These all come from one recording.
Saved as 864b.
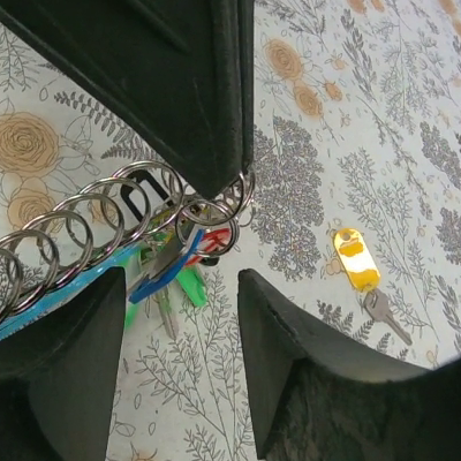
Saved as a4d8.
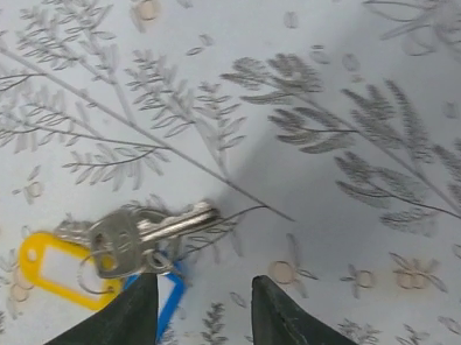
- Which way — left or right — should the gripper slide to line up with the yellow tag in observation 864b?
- right
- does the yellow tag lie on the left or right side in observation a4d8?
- left
